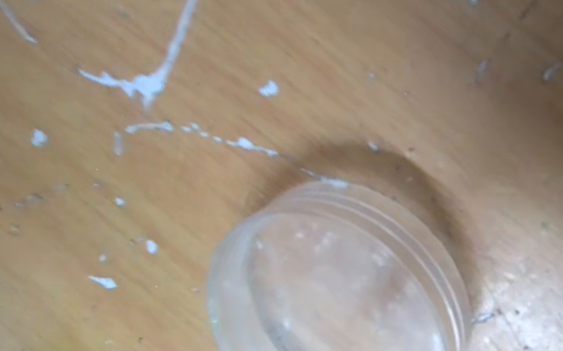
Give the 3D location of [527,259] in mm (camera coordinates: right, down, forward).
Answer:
(51, 16, 90)

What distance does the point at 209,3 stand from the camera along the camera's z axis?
11.7 centimetres

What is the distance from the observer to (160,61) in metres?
0.13

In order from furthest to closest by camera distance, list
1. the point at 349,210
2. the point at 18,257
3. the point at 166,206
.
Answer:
the point at 18,257 → the point at 166,206 → the point at 349,210

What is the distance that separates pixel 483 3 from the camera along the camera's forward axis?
0.08 m

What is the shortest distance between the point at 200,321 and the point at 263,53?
8.2 cm

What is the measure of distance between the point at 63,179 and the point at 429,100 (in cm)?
12.1

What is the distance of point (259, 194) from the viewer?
12.5 centimetres

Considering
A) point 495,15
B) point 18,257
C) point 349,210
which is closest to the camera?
point 495,15

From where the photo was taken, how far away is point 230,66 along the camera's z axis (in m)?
0.12

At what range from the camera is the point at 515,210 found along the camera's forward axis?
89mm

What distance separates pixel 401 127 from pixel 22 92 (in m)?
0.12

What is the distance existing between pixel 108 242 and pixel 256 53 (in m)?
0.09

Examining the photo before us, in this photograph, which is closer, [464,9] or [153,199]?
[464,9]

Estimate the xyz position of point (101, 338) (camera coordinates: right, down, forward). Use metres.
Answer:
(-0.064, 0.057, 0.188)

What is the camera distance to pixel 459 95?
0.295 feet

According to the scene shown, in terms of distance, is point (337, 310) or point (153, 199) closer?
point (337, 310)

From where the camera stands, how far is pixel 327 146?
0.361 feet

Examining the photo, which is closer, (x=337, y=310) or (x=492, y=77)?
(x=492, y=77)

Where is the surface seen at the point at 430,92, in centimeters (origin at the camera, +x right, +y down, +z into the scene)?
(3.0, -1.5, 9.3)

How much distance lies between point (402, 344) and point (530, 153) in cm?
5.3

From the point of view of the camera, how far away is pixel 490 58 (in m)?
0.09
